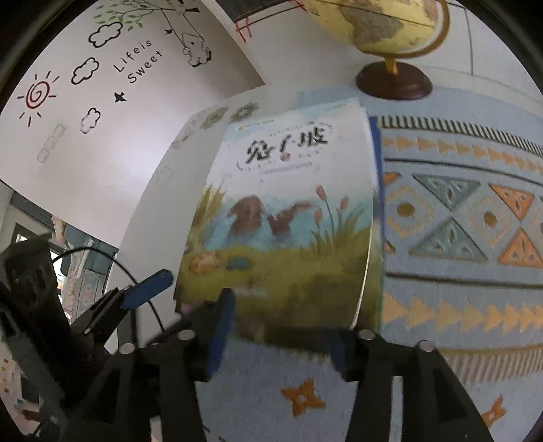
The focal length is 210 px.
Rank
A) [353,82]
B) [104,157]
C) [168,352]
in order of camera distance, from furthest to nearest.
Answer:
[104,157] → [353,82] → [168,352]

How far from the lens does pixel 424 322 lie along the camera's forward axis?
12.7cm

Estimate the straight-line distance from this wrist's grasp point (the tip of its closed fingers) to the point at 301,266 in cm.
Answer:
2.7

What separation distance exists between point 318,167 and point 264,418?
0.777ft

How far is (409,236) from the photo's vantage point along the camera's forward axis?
15.9 centimetres

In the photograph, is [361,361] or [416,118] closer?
[361,361]

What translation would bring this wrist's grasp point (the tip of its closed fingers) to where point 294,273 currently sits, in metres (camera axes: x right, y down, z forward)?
(0.012, -0.016, 0.005)

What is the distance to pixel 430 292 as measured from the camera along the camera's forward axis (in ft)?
0.44

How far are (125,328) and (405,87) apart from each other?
62.4 centimetres

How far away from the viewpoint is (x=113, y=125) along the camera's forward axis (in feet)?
2.84

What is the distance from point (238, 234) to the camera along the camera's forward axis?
16.7cm

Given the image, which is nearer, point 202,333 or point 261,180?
point 202,333

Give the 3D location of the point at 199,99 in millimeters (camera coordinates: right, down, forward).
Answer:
(-628, -1193, 1397)

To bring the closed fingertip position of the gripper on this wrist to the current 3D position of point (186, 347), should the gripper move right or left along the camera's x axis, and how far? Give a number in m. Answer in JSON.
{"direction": "left", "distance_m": 0.035}

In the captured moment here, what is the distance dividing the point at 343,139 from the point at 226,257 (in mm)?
141

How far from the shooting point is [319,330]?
11.4 cm

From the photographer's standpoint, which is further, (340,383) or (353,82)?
(353,82)

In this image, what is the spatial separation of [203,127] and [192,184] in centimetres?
21.3

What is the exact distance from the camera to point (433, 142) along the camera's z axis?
0.17 meters

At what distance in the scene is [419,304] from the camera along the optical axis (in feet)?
0.44

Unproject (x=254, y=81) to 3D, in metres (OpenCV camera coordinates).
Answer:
(-0.230, -1.839, 1.903)

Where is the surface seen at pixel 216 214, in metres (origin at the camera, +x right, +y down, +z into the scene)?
(-0.053, -0.024, 0.185)

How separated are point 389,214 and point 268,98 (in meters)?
0.36

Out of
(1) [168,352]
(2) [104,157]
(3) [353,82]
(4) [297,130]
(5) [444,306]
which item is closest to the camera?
(1) [168,352]

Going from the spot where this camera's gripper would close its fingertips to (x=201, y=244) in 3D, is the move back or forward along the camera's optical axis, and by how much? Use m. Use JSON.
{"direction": "forward", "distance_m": 0.051}

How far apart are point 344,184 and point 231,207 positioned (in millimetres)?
98

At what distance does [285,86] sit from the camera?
36.4 cm
